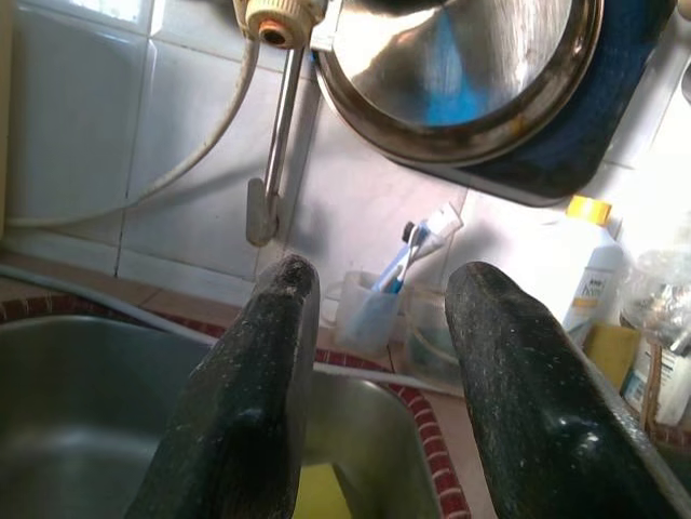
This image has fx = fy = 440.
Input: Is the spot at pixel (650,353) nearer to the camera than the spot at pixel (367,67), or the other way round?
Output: the spot at pixel (367,67)
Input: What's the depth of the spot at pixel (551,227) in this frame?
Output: 0.460 m
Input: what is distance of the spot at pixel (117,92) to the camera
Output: 0.471 m
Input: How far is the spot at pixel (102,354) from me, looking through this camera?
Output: 0.439 m
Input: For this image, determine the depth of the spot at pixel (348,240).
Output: 0.513 m
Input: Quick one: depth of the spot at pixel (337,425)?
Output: 0.462 m
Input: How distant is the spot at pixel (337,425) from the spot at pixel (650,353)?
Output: 0.374 m
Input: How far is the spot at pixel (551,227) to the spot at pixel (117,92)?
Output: 0.488 m
